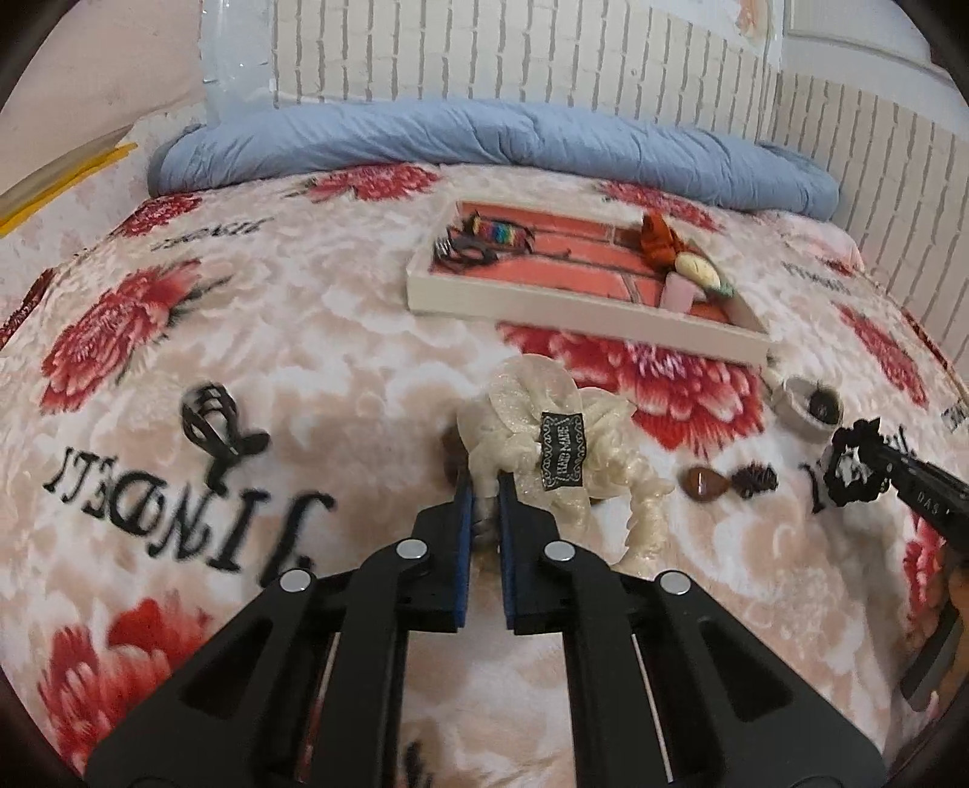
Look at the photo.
Which lies at a shorter distance from the camera: the black label or the floral fleece blanket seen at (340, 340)? Tell me briefly. -> the black label
Compute the depth of the rolled blue quilt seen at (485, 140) in camera coordinates. Give it in inches. Tell me briefly. -> Roughly 26.8 in.
Work out how long the black label is. Give it in inches. Tell me briefly. -> around 1.0 in
